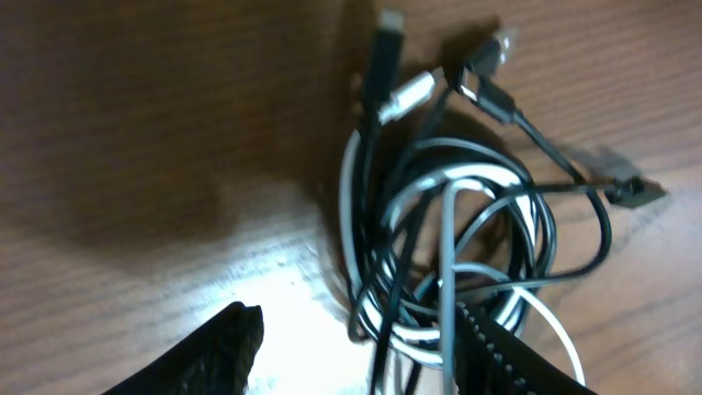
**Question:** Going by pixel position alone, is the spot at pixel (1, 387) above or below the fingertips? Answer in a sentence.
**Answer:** The spot at pixel (1, 387) appears below the fingertips in the picture.

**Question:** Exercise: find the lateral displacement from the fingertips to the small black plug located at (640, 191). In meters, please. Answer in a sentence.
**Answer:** Laterally, the small black plug located at (640, 191) lies away from the gripper tips by 0.131 m right.

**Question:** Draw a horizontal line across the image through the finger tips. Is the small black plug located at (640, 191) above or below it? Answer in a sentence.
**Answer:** In the image, the small black plug located at (640, 191) is above the finger tips.

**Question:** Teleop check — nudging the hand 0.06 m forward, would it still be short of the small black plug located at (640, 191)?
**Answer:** yep

